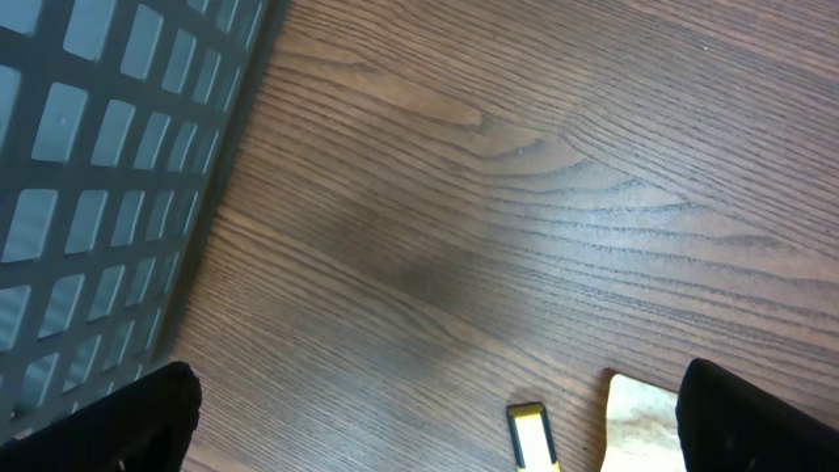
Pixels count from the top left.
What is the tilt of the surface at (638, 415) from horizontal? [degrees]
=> 8°
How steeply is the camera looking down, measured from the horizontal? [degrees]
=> 83°
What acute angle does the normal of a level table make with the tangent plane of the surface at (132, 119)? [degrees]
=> 7°
